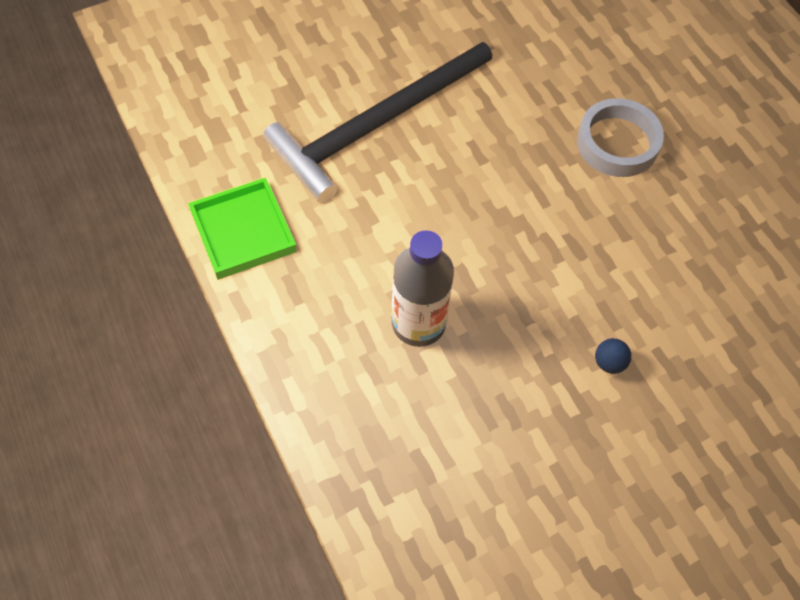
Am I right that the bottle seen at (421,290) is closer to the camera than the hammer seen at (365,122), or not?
Yes.
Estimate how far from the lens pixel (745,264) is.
41.9 in.
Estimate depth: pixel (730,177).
44.0 in.
